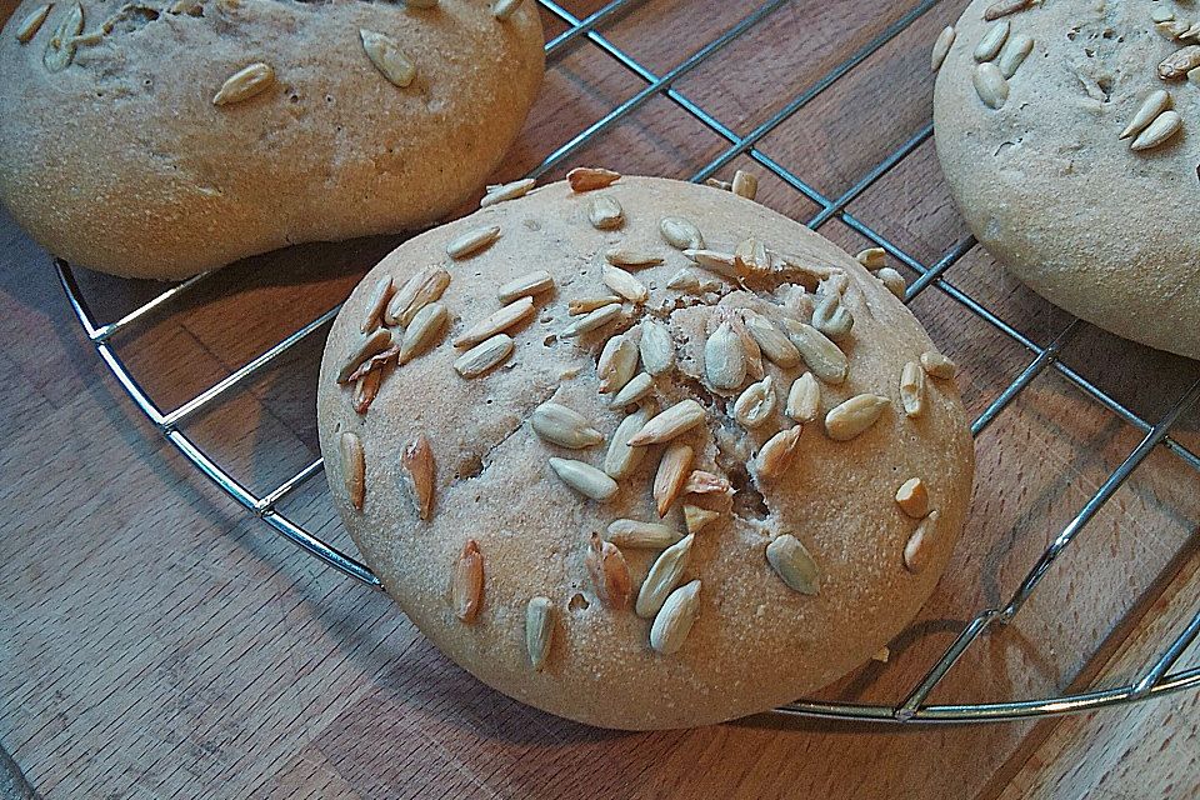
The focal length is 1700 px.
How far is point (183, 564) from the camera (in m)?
0.28
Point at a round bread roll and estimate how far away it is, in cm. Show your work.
Position in the image: (643, 450)
Edge pixels: (323, 375), (958, 520)
Span in pixels = √((958 - 323)² + (520 - 375)²) = 651 px
Physical span ≈ 9.6 cm
Depth = focal length · physical span / span in pixels = 1700 · 9.6 / 651 = 25.1 cm
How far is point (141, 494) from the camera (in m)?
0.29
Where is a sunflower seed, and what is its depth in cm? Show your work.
Position in the image: (419, 474)
Edge pixels: (418, 435), (424, 519)
Span in pixels = √((424 - 418)² + (519 - 435)²) = 84 px
Physical span ≈ 1.2 cm
Depth = focal length · physical span / span in pixels = 1700 · 1.2 / 84 = 24.3 cm
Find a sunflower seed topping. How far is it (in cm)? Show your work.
Position in the image: (664, 578)
Edge pixels: (639, 615), (691, 534)
Span in pixels = √((691 - 639)² + (615 - 534)²) = 96 px
Physical span ≈ 1.4 cm
Depth = focal length · physical span / span in pixels = 1700 · 1.4 / 96 = 24.8 cm
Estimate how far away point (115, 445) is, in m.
0.30
